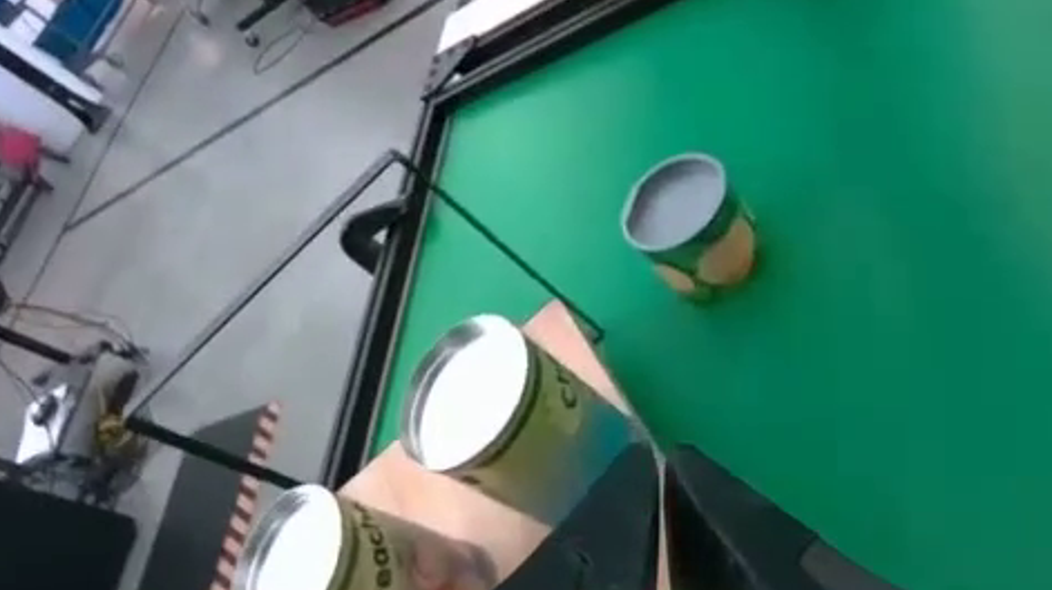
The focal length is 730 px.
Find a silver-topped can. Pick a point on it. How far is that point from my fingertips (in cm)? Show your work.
Where the fingertips would meet: pixel (661, 475), depth: about 11.0 cm
Silver-topped can: pixel (510, 427), depth: about 26.9 cm
Forward = object depth - fingertip depth = 26.9 - 11.0 = 15.9 cm
Right of the fingertips: about -4.1 cm
Down from the fingertips: about 1.0 cm
Total distance = sqrt(forward^2 + right^2 + down^2) = sqrt(15.9^2 + (-4.1)^2 + 1.0^2) = 16.5 cm
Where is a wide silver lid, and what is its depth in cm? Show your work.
Location: (470, 374)
Edges: (414, 459), (515, 328)
Size in the image = sqrt((515 - 414)^2 + (459 - 328)^2) = 165 px
True size: about 6.5 cm
Depth = focal length * true size / size in the image = 730 * 6.5 / 165 = 28.8 cm
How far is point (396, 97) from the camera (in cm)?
281.2
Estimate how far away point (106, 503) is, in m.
2.590
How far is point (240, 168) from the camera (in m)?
3.376
